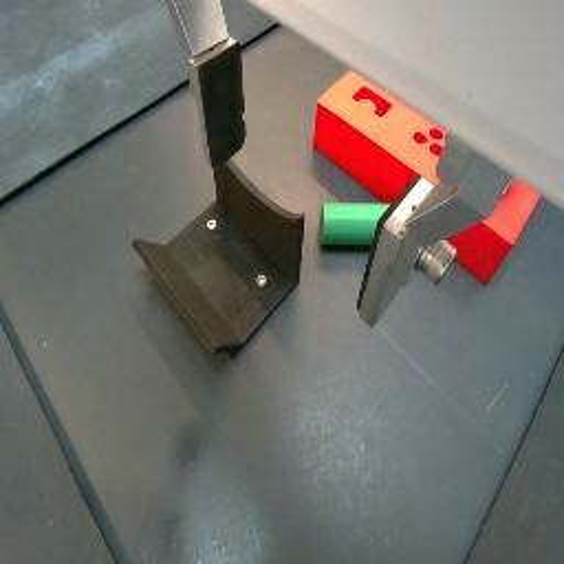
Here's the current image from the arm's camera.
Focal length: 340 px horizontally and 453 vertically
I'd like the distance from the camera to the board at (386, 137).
Approx. 36.2 cm
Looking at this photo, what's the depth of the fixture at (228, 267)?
Approx. 34.2 cm
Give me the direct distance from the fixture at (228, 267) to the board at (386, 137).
Approx. 19.6 cm
